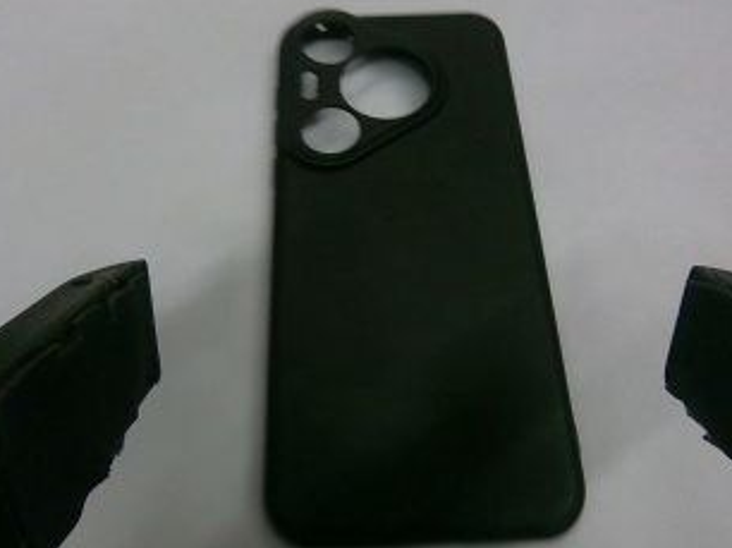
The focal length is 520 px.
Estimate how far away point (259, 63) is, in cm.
18.0
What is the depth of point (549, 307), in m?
0.14
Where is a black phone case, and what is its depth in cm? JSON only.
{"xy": [419, 274], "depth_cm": 14.1}
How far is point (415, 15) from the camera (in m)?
0.18
